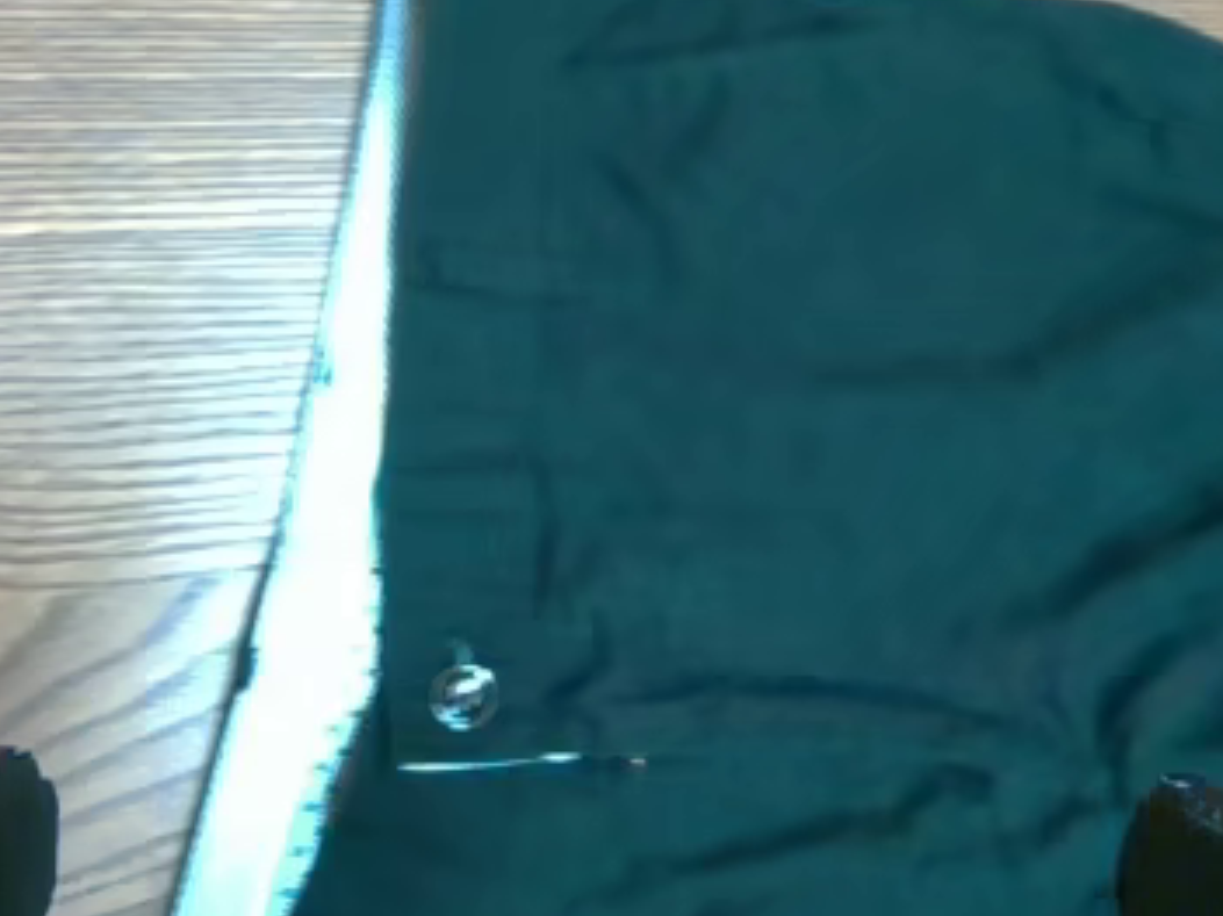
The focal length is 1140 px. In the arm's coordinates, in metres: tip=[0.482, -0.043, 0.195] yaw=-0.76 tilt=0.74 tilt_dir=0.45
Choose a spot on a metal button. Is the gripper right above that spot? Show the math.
Metal button: pixel (465, 691)
Spot straight below the gripper: (340, 720)
Gap right in the image: about 0.028 m
Gap up in the image: about 0.007 m
Image right, in the arm's axes = (cos(yaw), sin(yaw)) = (cos(-0.76), sin(-0.76)) = (0.725, -0.689)
Image up, in the arm's axes = (-sin(yaw), cos(yaw)) = (0.689, 0.725)
Move = gap right * image right + gap up * image up = 0.028 * (0.725, -0.689) + 0.007 * (0.689, 0.725) = (0.025, -0.014) m
Target = tip + move = (0.482, -0.043) + (0.025, -0.014) = (0.507, -0.057) m
Distance to move = sqrt(0.025^2 + (-0.014)^2) = 0.029 m
Lined up (within 0.02 m)? 0.029 >= 0.02, so no
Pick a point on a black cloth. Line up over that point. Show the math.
Black cloth: pixel (1015, 458)
Spot straight below the gripper: (340, 720)
Gap right in the image: about 0.194 m
Gap up in the image: about 0.077 m
Image right, in the arm's axes = (cos(yaw), sin(yaw)) = (cos(-0.76), sin(-0.76)) = (0.725, -0.689)
Image up, in the arm's axes = (-sin(yaw), cos(yaw)) = (0.689, 0.725)
Move = gap right * image right + gap up * image up = 0.194 * (0.725, -0.689) + 0.077 * (0.689, 0.725) = (0.194, -0.078) m
Target = tip + move = (0.482, -0.043) + (0.194, -0.078) = (0.676, -0.121) m
Distance to move = sqrt(0.194^2 + (-0.078)^2) = 0.209 m
Lined up already (within 0.02 m)? 0.209 >= 0.02, so no
